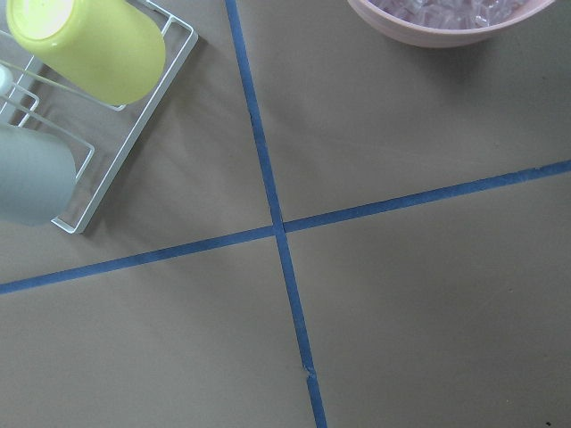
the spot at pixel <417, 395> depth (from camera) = 370 mm
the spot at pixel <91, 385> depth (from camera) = 403 mm
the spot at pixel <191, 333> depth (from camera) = 393 mm
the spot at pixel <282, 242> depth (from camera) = 384 mm
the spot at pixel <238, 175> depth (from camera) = 389 mm
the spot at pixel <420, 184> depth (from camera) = 372 mm
